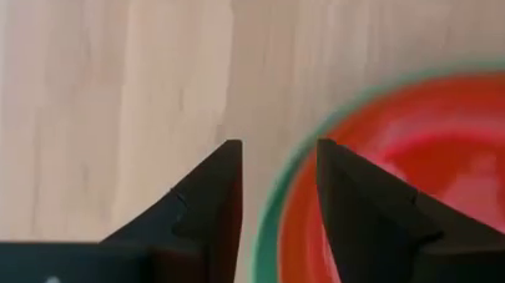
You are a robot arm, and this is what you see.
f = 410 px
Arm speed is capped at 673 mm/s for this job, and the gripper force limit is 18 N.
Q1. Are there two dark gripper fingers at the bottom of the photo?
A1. Yes, two dark gripper fingers reach up from the bottom edge.

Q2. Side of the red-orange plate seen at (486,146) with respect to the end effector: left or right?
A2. Compared with the jaws, the red-orange plate seen at (486,146) is off to the right.

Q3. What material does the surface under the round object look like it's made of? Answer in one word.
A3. Wood

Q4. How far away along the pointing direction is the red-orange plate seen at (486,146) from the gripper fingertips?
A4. To be level with the red-orange plate seen at (486,146), the gripper must still advance 9.7 centimeters.

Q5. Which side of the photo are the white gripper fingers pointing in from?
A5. The gripper fingers are black, not white, and they come in from the bottom.

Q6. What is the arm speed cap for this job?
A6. The arm speed is capped at 673 mm/s.

